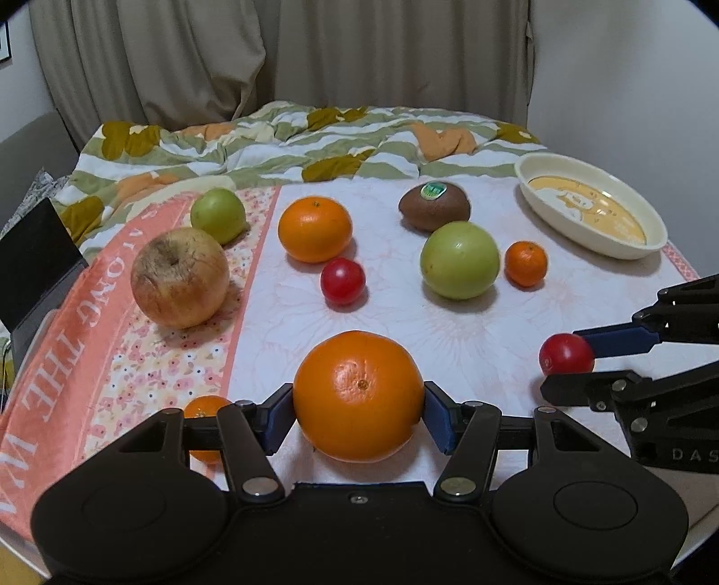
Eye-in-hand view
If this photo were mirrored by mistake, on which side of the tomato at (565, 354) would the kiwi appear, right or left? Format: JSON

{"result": "right"}

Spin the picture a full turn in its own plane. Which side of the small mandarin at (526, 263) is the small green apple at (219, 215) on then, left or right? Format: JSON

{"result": "left"}

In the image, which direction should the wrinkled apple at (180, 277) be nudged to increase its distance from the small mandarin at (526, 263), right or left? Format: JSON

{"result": "left"}

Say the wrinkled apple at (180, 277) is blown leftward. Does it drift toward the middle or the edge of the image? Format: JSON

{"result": "the edge"}

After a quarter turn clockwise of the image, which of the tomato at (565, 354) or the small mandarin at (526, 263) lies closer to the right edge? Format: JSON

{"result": "the small mandarin"}

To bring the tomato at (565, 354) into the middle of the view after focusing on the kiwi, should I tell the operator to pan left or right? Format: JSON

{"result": "right"}

